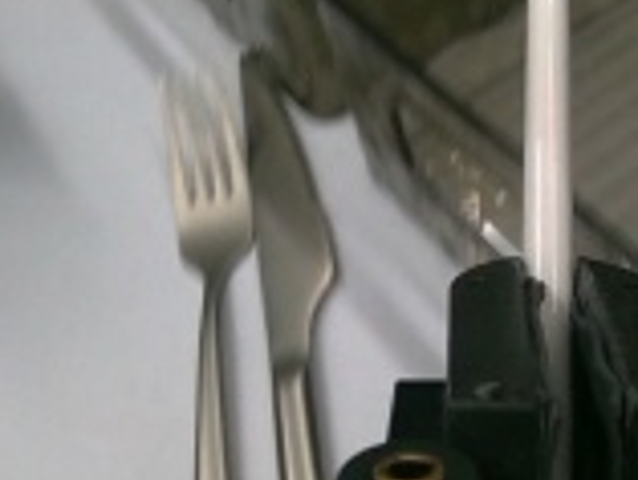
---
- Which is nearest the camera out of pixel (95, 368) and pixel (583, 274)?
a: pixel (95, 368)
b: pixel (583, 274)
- b
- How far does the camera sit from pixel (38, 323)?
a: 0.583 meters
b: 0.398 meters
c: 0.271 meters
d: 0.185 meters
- c
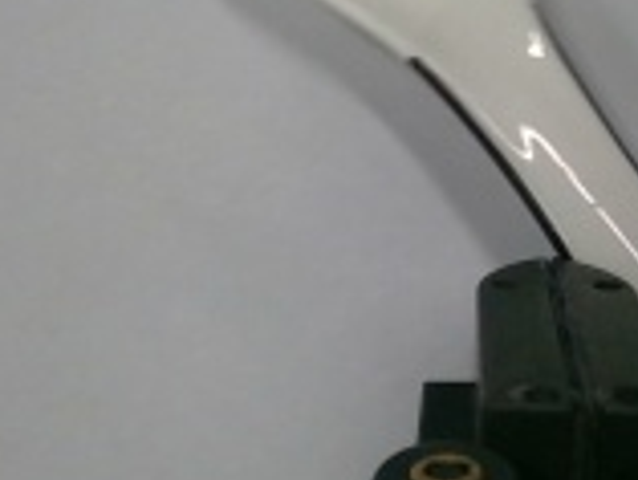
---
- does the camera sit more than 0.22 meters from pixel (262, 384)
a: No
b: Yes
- a
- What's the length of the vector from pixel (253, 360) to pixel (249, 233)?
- 0.017 meters.
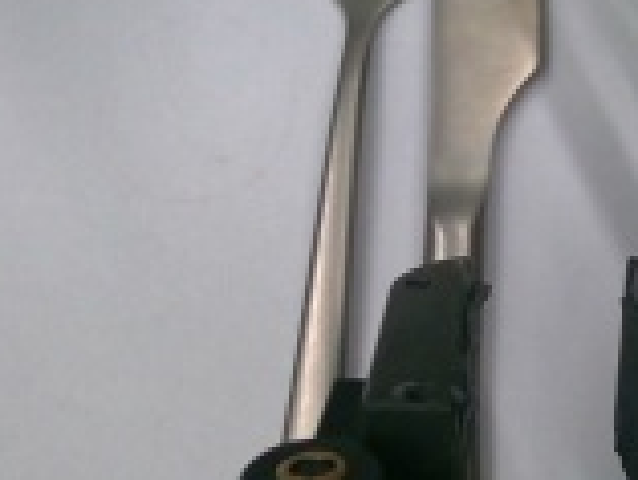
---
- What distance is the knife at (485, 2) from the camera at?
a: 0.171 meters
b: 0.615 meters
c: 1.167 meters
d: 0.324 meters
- a
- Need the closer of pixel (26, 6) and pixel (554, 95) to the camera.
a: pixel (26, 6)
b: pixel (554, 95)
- b
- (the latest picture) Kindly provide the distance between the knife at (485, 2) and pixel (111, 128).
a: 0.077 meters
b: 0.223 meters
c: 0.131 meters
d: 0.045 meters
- a
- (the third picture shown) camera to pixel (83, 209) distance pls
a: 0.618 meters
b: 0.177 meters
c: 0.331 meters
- b
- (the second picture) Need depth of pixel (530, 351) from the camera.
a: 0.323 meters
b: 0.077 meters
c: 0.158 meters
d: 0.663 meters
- b
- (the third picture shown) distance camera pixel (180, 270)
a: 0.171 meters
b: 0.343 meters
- a
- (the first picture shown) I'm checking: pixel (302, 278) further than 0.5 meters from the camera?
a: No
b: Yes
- a
